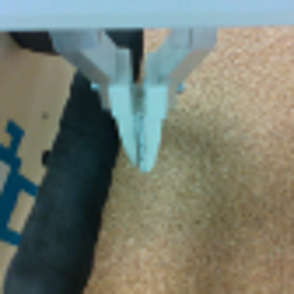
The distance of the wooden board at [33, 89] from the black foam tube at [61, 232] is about 4.9 inches.
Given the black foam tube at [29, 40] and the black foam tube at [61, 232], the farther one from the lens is the black foam tube at [29, 40].
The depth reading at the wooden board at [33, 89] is 9.3 inches.
